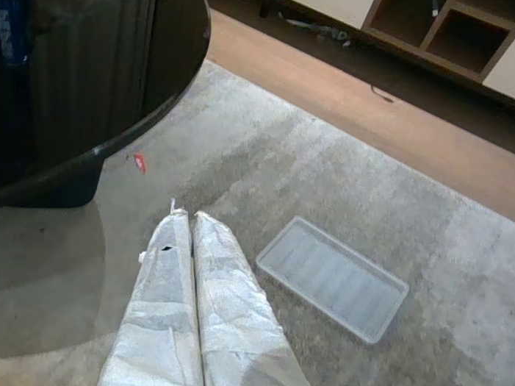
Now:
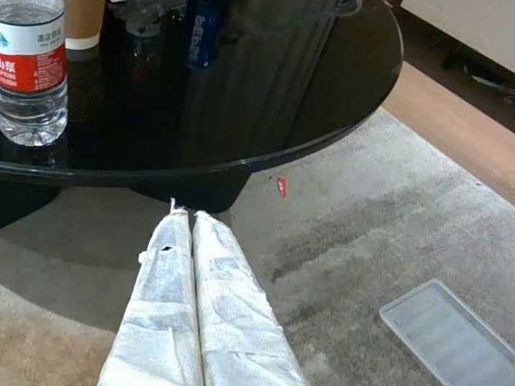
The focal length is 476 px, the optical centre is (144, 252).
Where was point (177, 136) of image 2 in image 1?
out of view
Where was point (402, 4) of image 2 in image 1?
out of view
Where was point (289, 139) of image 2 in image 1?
[114, 127]
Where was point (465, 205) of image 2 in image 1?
[307, 141]
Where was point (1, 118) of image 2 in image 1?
out of view
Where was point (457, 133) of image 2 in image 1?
[286, 76]
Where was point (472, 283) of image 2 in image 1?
[327, 212]
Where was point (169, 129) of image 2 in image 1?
out of view
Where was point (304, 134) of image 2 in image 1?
[128, 119]
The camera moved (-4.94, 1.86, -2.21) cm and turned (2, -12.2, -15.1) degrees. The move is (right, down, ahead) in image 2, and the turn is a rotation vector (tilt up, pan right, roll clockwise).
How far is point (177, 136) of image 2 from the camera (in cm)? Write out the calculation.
Match in image 1: out of view, so can't triangulate
Depth by eye ≈ 47.7 cm
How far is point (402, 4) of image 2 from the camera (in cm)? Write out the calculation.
Match in image 1: out of view, so can't triangulate
Depth by eye ≈ 162.4 cm
